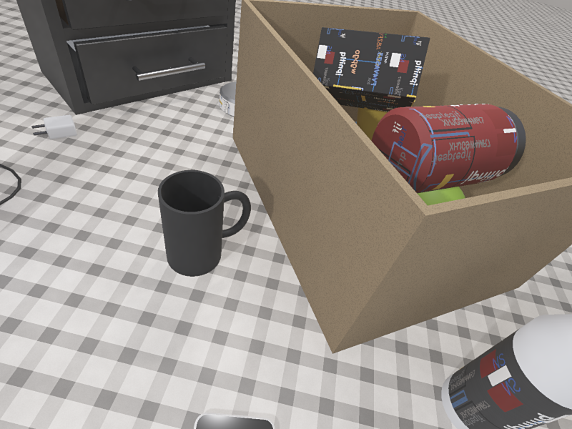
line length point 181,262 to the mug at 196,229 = 61 mm
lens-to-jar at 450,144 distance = 292 mm
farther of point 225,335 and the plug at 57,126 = the plug at 57,126
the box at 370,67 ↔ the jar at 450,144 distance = 135 mm
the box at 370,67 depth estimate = 370 mm
